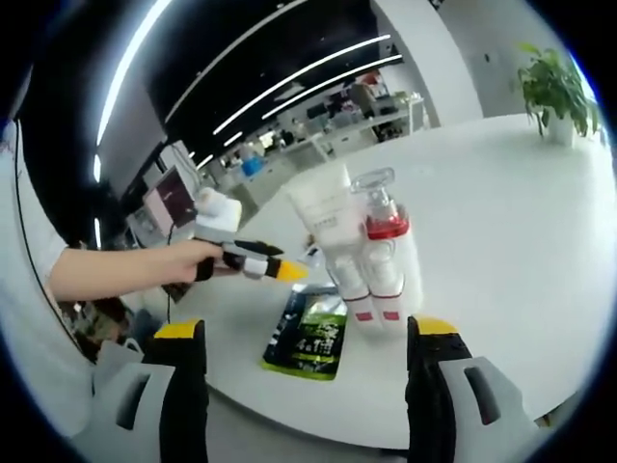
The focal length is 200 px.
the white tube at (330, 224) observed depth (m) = 0.18
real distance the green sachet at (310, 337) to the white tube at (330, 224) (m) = 0.16
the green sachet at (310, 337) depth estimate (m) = 0.25
